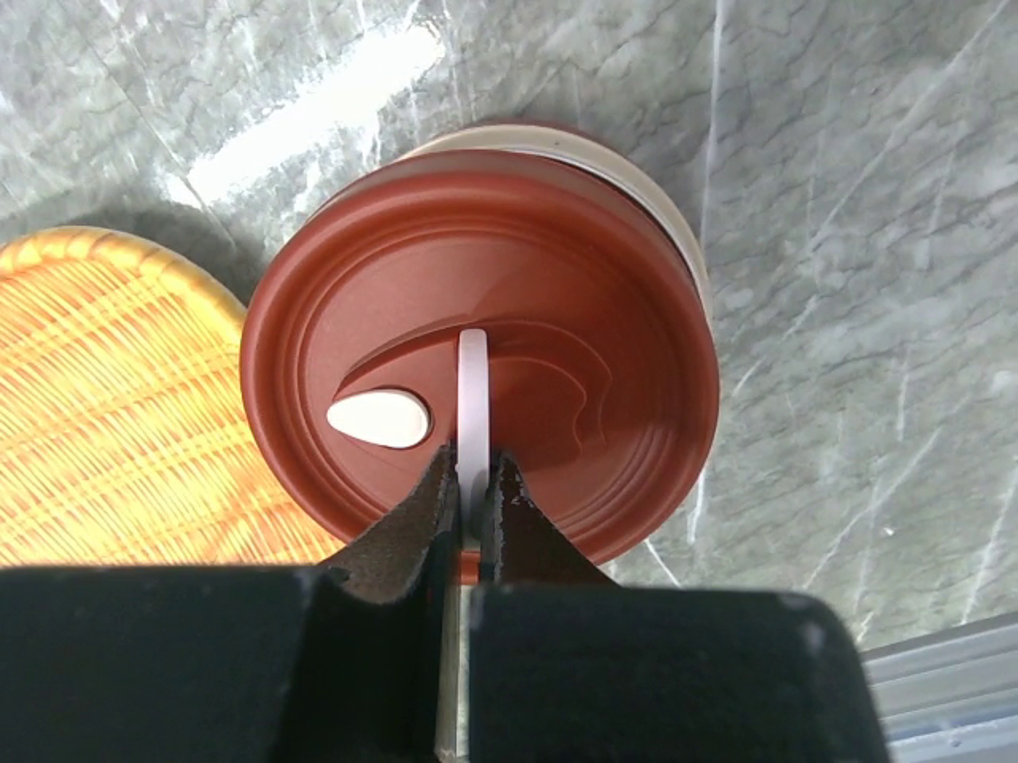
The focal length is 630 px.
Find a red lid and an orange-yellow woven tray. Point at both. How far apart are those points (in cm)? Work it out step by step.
Red lid: at (517, 247), depth ≈ 12.8 cm
Orange-yellow woven tray: at (132, 464), depth ≈ 26.7 cm
Difference in the image plane ≈ 17.6 cm
Depth difference = 26.7 - 12.8 = 13.9 cm
Distance = sqrt(difference in the image plane^2 + depth difference^2) = sqrt(17.6^2 + 13.9^2) = 22.4 cm
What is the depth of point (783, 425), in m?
0.245
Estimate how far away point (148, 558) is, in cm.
29.0
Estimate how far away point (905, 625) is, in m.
0.294
